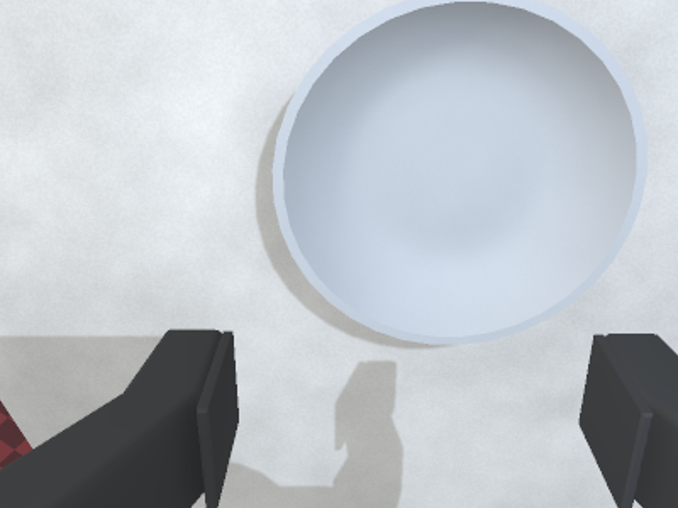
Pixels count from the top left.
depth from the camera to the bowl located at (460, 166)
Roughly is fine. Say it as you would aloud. two hundred three millimetres
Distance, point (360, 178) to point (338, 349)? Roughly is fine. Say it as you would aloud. sixty-five millimetres
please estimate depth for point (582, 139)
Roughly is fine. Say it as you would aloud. one hundred ninety-four millimetres
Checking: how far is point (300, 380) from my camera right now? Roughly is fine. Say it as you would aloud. two hundred forty-two millimetres
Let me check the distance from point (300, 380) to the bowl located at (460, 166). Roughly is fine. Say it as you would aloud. ninety-six millimetres
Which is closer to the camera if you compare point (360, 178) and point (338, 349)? point (360, 178)
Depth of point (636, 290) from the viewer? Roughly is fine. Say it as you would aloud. two hundred twenty-five millimetres
